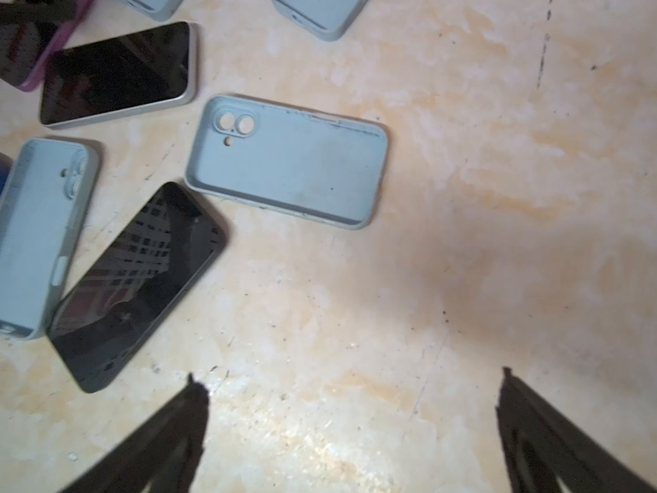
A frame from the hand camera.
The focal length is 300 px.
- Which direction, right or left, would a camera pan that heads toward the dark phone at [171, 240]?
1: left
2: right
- 1: left
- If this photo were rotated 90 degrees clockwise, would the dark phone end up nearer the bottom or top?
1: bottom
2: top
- 2: top
